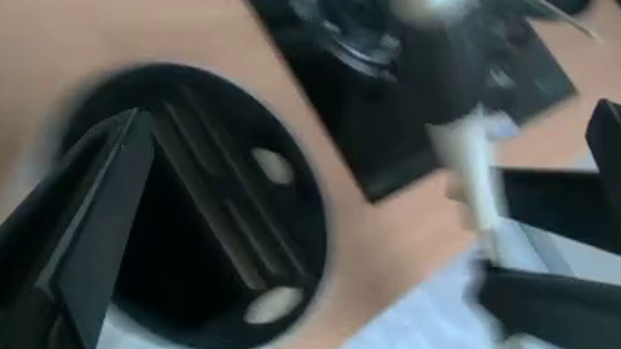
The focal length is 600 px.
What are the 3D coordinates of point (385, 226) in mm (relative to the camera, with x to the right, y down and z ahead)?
(85, 57, 653)

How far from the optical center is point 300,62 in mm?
683

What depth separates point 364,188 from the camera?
2.152 ft

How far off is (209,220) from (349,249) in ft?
1.183

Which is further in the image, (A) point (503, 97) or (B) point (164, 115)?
(A) point (503, 97)

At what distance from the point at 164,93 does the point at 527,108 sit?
29.98 inches

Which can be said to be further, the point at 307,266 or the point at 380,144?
the point at 380,144

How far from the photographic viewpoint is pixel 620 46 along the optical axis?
53.38 inches

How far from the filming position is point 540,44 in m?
1.037

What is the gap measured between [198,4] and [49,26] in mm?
176

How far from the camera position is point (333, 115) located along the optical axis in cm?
68.1

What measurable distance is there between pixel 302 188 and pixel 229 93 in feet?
0.193

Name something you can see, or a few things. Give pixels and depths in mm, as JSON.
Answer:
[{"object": "black hob", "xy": [349, 53], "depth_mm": 756}]

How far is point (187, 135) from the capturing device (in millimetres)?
259

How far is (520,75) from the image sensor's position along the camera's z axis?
932mm

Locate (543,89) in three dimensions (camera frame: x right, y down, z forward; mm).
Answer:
(396, -144, 970)

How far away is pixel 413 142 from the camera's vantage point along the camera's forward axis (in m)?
0.754

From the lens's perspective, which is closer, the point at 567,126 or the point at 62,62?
the point at 62,62
